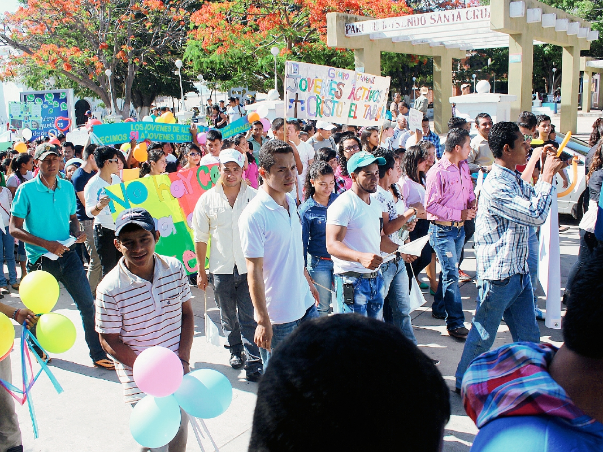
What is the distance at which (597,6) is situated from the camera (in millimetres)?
38755

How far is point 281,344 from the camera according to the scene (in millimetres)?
1038

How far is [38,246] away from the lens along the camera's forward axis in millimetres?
4674

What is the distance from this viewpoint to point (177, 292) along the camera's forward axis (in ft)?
9.75

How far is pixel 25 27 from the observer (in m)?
23.0

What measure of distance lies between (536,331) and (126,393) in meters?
2.68

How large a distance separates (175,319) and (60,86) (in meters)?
32.0

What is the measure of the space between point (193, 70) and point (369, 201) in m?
26.1

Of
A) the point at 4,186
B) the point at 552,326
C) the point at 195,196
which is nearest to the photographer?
the point at 552,326

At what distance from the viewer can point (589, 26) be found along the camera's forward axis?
19181mm

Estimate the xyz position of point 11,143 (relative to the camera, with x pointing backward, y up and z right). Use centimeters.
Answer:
(-1314, 203, -712)

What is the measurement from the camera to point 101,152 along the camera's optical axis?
5550 millimetres

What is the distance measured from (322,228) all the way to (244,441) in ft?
6.31

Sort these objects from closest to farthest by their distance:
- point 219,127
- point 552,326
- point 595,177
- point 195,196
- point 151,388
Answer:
point 151,388
point 552,326
point 595,177
point 195,196
point 219,127

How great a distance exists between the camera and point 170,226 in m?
6.16

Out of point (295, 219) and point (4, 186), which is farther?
point (4, 186)

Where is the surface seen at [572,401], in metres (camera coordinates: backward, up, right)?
(-1.25, -0.40, 0.61)

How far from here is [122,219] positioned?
289cm

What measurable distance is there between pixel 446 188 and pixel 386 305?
59.0 inches

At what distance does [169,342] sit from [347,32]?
13.8 metres

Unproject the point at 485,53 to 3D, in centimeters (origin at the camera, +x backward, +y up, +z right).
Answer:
(-4191, 1321, 1409)

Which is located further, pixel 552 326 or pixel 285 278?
pixel 552 326

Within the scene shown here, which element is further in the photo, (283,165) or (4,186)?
(4,186)
